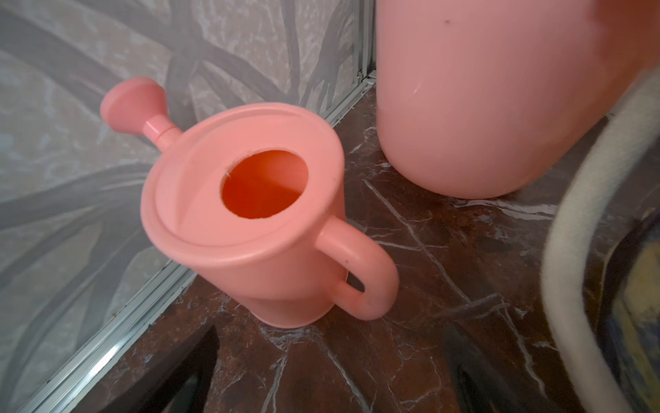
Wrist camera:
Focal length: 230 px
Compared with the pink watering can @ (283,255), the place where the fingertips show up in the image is lower.
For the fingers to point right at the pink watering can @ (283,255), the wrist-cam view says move up.
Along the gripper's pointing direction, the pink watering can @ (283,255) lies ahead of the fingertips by 1 cm.
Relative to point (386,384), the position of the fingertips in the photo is higher.
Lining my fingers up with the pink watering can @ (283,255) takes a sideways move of 2 cm left.
